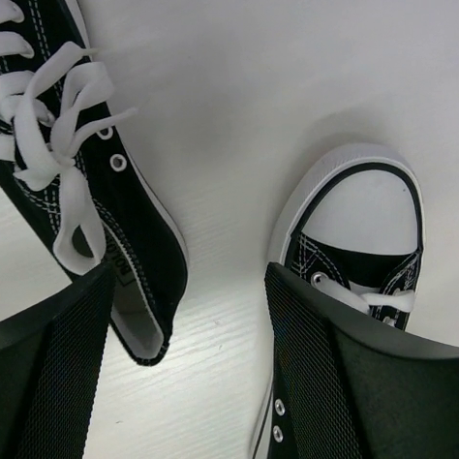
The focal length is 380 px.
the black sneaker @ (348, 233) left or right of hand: right
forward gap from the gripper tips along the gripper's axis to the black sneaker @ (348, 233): 42 millimeters
